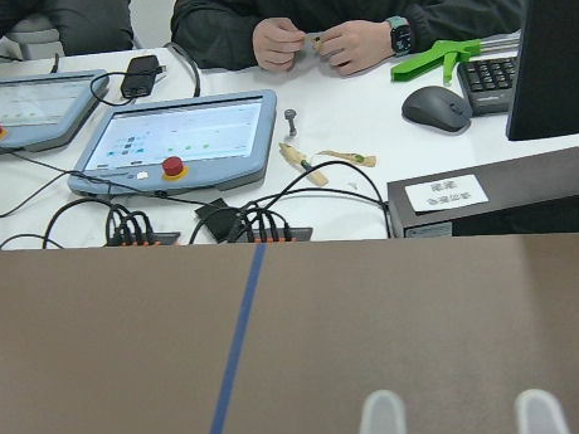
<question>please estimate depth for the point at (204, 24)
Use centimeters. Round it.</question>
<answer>Maybe 111 centimeters.</answer>
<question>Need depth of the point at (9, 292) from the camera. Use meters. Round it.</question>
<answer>About 0.59 meters.</answer>
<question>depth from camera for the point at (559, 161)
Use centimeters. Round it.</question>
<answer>Close to 65 centimeters.</answer>
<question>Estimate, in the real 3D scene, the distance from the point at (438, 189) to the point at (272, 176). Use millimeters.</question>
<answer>Around 261 millimeters.</answer>
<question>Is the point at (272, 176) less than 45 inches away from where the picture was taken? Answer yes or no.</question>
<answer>yes</answer>
